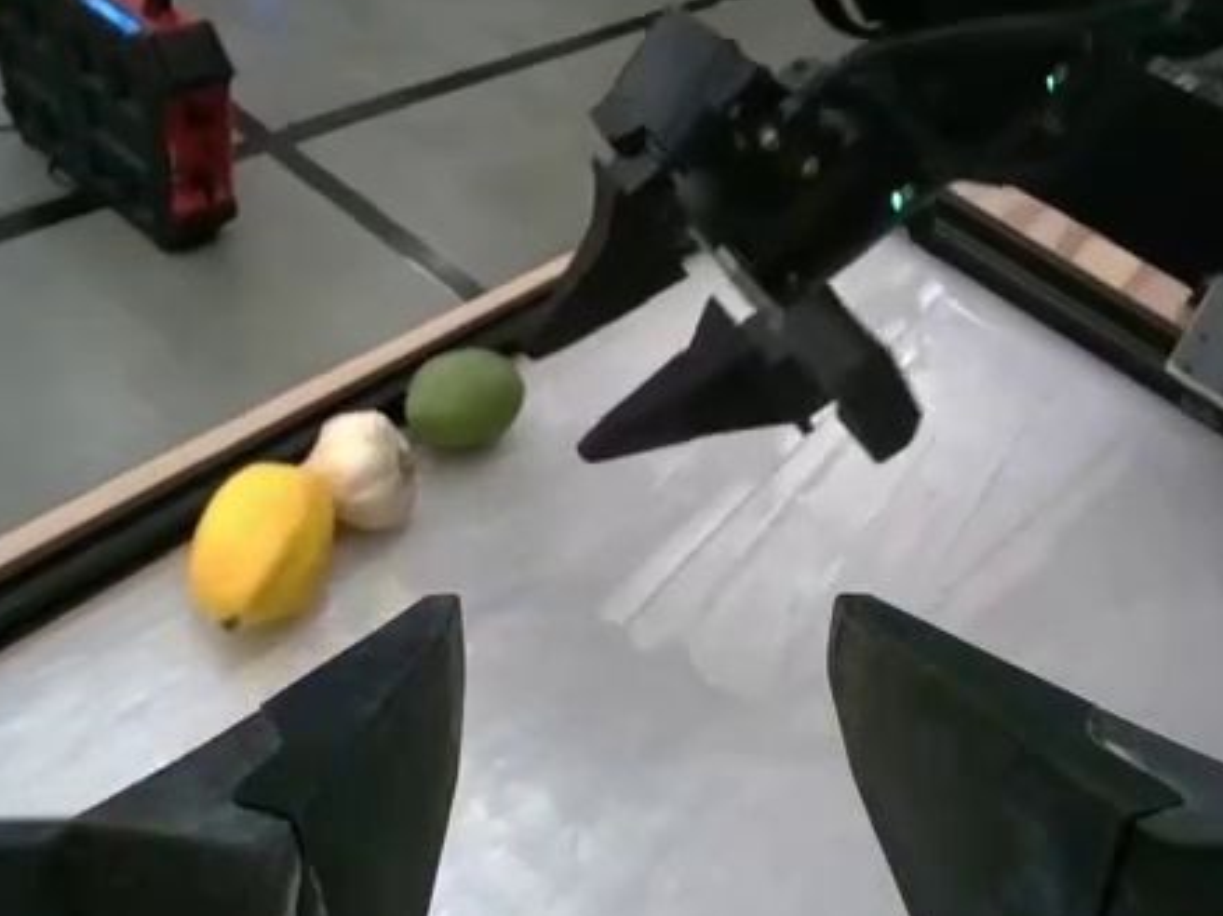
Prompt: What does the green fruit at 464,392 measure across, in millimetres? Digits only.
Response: 53

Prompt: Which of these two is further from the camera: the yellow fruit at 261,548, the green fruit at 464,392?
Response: green fruit

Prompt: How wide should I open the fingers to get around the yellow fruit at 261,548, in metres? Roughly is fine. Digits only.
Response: 0.05

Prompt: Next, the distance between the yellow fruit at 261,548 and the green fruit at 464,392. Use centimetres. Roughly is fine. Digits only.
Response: 12

